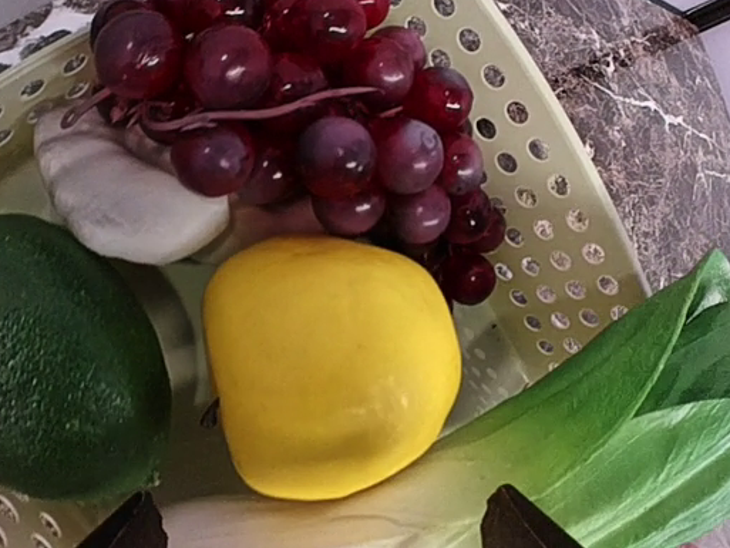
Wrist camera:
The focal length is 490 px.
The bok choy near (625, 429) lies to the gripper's right.
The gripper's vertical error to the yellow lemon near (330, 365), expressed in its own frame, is 1 in up.
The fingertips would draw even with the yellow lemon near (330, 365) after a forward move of 1 in.
